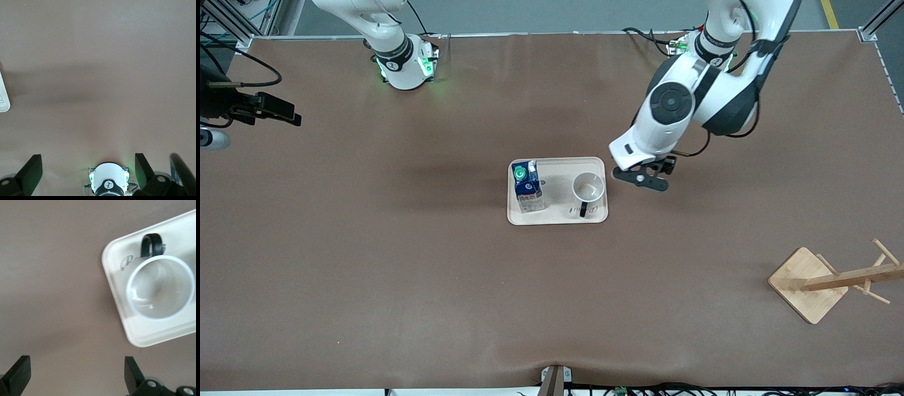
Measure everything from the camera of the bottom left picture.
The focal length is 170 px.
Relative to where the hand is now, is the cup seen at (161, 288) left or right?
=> right
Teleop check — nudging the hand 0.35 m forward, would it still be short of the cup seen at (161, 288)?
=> no
